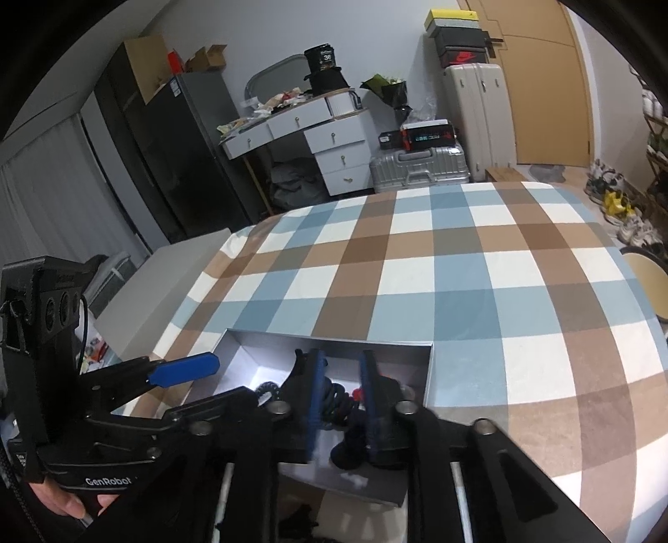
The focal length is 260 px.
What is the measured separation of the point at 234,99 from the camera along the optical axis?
1524mm

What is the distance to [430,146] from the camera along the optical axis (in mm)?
983

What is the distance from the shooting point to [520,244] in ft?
0.86

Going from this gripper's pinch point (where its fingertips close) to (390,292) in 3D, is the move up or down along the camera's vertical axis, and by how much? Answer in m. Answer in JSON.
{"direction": "up", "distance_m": 0.035}

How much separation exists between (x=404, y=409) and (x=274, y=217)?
0.56 meters

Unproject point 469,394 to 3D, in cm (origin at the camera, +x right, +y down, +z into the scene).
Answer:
(9.8, 8.0, 16.8)

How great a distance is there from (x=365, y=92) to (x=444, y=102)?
532 millimetres

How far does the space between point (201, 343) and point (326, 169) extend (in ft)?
4.52

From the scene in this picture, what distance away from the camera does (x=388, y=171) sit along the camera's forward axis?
111.6 centimetres

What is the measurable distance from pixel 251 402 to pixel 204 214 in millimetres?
2206

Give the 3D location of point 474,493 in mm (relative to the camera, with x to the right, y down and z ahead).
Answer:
(39, 59, 50)

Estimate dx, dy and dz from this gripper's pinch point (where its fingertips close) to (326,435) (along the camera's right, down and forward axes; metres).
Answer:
(-0.013, 0.079, 0.052)

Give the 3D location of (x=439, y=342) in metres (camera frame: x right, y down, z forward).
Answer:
(0.086, 0.046, 0.213)

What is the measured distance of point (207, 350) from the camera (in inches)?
12.04

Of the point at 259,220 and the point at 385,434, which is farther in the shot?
the point at 259,220

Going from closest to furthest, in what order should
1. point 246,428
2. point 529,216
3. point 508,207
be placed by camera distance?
point 246,428 → point 529,216 → point 508,207

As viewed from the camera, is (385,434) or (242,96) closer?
(385,434)

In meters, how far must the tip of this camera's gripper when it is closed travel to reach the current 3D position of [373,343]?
0.04

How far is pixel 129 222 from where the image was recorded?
7.123 feet

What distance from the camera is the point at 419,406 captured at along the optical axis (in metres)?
0.08

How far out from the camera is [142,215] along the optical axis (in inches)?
84.02

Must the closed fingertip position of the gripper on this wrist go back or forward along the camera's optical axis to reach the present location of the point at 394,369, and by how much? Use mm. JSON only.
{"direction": "forward", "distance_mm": 47}

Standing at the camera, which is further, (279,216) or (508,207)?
(279,216)

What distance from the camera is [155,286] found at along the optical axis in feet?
1.45

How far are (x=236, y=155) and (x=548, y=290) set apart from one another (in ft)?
5.95

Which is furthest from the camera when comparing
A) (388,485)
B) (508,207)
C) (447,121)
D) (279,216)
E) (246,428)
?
(447,121)

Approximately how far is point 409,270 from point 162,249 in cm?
73.6
